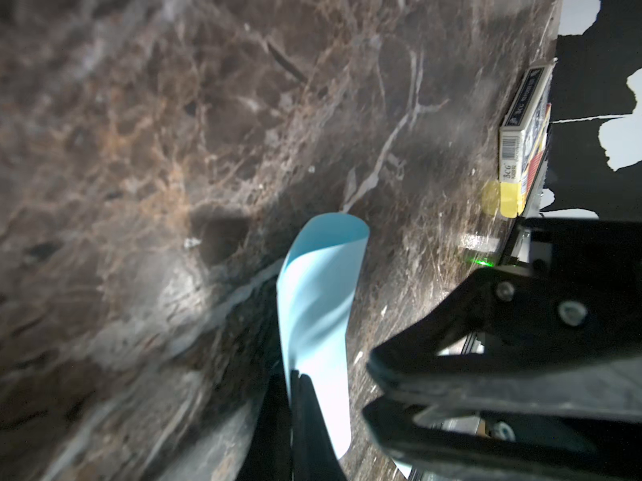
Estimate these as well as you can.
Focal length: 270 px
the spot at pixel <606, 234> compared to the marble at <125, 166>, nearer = The marble at <125, 166>.
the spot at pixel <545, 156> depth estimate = 22.9 inches.
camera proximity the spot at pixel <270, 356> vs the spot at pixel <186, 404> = The spot at pixel <186, 404>.
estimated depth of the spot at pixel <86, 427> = 2.2 inches.
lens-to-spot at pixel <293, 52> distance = 3.0 inches.
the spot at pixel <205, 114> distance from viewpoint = 2.4 inches.
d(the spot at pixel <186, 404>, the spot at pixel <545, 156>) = 28.7 inches.
